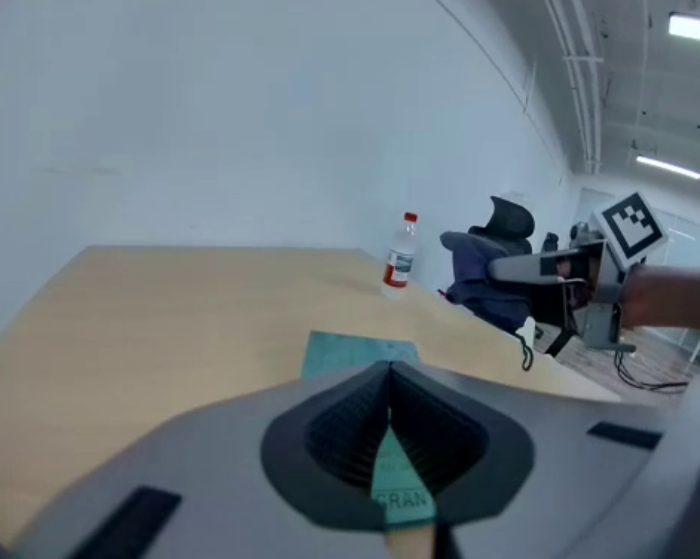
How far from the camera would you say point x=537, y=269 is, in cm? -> 18.2 centimeters
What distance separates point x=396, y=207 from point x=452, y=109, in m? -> 0.668 meters
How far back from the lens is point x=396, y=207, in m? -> 1.020 meters
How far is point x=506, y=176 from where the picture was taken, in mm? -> 1424 millimeters
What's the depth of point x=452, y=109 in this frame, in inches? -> 36.6 inches
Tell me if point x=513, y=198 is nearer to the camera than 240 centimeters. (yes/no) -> yes
